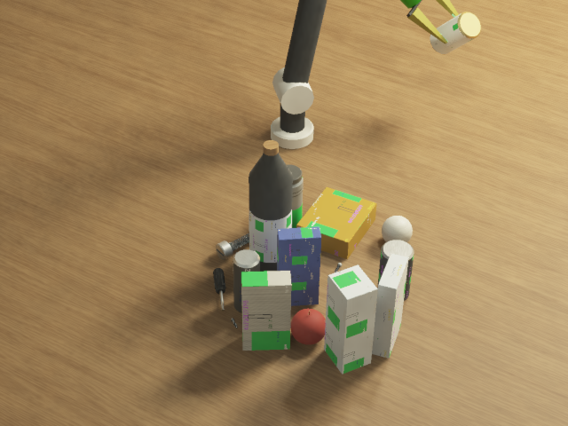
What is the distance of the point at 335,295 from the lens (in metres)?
1.994

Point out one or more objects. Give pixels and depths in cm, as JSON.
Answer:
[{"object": "screwdriver", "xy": [219, 285], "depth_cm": 223.4}]

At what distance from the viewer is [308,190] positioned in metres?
2.510

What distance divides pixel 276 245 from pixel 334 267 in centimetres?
15.3

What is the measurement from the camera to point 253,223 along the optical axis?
2.212 m

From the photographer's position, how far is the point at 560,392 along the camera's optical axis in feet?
6.733

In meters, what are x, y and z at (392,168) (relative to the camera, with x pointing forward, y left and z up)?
(2.578, -0.257, 0.106)

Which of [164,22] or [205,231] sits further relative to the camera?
[164,22]

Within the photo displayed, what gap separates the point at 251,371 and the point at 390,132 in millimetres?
850

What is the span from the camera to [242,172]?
100.70 inches

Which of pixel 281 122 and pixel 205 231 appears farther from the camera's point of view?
pixel 281 122

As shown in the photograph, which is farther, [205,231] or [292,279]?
[205,231]

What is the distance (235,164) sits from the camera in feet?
8.468

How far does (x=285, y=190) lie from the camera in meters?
2.150

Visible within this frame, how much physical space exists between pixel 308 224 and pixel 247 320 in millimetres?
346

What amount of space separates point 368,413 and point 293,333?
8.70 inches

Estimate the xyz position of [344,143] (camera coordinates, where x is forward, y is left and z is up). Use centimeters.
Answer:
(265.2, -14.8, 16.9)

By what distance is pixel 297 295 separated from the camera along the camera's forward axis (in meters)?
2.201
